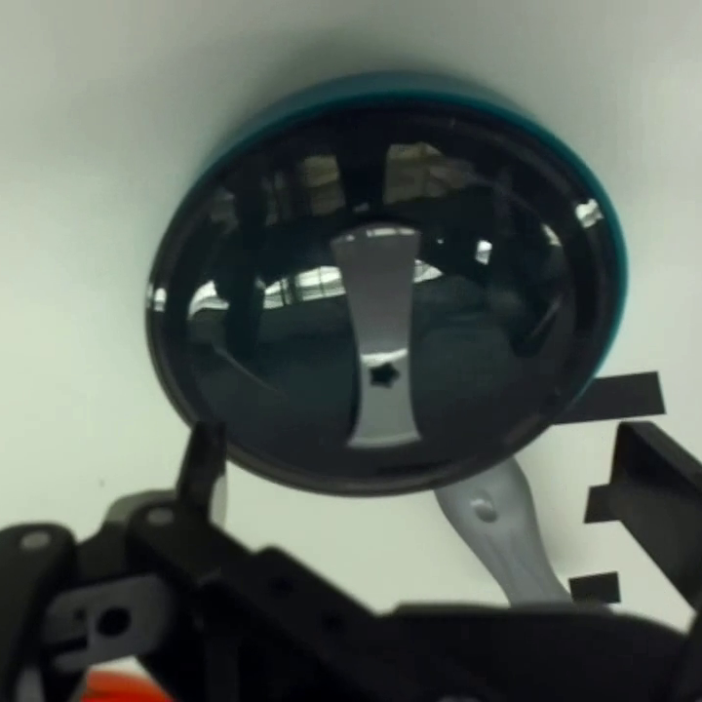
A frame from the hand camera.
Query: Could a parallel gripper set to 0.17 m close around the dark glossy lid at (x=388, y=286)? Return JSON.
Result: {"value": true}
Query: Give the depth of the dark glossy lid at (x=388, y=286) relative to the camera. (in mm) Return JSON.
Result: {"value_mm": 172}
